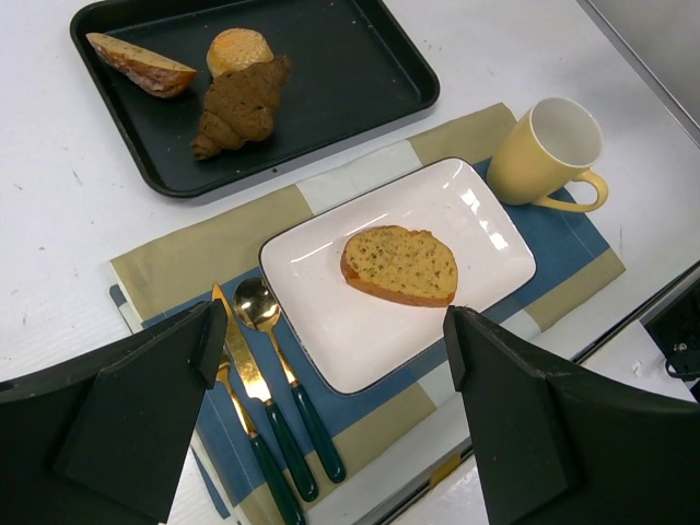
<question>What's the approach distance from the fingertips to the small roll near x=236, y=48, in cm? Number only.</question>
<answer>35.7</answer>
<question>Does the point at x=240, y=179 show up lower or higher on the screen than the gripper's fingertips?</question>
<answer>higher</answer>
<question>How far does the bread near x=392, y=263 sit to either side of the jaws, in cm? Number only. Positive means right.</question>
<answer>4.3</answer>
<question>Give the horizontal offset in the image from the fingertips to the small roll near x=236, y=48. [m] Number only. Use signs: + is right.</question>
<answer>-0.111</answer>
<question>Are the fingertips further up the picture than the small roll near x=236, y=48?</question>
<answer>no</answer>
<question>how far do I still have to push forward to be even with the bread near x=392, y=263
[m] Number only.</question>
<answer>0.170</answer>
